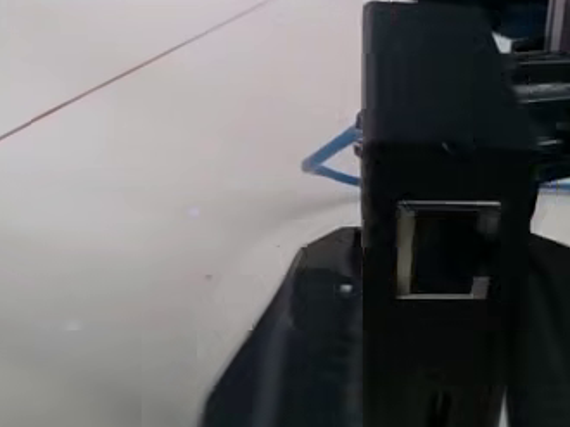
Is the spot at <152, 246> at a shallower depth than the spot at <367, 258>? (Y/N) N
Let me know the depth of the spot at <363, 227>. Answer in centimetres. 8.3cm
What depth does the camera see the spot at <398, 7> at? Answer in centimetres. 11.4cm
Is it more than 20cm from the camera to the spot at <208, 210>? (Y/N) Y
